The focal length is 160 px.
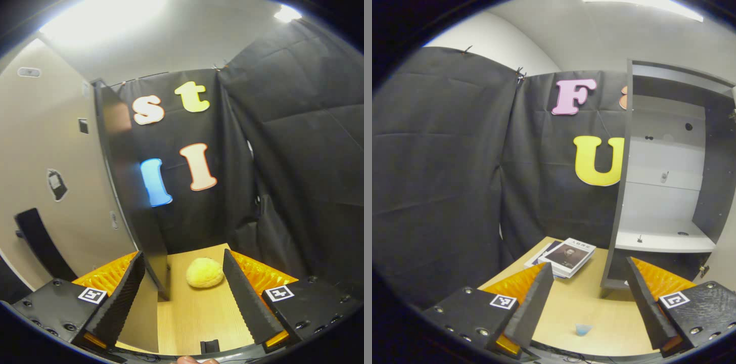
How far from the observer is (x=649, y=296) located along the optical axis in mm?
62

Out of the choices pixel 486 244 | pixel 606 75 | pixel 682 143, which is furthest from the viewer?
pixel 486 244

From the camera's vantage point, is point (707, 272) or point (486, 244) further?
point (486, 244)

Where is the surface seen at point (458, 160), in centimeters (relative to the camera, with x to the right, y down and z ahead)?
(-64.1, -15.9, 93.2)

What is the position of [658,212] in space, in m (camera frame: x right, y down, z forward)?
(0.436, 0.147, 0.569)

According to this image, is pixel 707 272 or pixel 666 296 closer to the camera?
pixel 666 296

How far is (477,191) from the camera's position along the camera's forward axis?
3.489 feet

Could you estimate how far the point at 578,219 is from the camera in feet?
3.245

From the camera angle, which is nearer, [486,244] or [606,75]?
[606,75]

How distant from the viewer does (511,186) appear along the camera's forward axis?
1132 millimetres

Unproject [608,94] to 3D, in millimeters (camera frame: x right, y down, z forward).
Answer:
(319, -648, 863)

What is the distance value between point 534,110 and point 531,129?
6.66 inches

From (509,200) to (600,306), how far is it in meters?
0.935

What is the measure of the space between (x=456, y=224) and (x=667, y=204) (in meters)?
1.219

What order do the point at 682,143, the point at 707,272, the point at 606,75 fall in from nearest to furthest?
the point at 707,272, the point at 682,143, the point at 606,75

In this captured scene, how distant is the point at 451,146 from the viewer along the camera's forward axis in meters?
0.875

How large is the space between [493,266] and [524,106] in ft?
4.752

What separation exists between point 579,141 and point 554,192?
1.291 feet

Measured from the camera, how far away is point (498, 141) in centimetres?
116.0

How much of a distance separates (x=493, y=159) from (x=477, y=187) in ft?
0.873

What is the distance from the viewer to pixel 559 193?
1.021 m

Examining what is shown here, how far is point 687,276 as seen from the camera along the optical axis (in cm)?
34.3

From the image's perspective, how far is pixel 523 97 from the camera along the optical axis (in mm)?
1059
